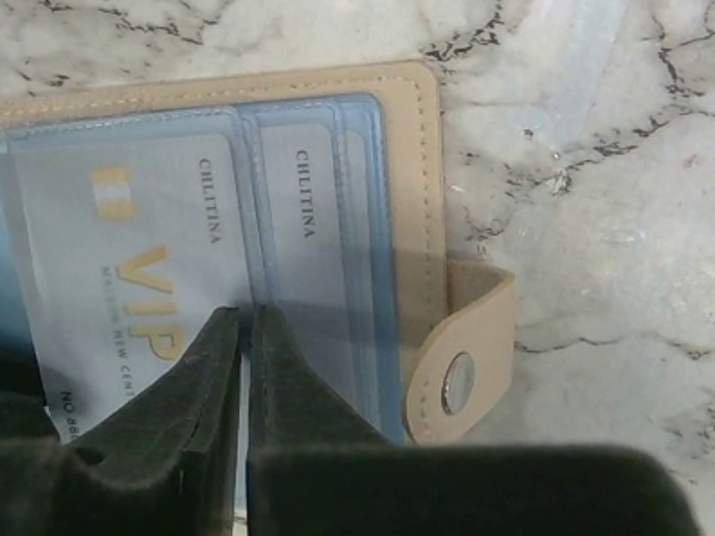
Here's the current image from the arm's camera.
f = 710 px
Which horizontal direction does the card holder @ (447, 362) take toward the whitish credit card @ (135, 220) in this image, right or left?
Left
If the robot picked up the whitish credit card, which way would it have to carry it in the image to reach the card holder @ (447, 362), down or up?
Down
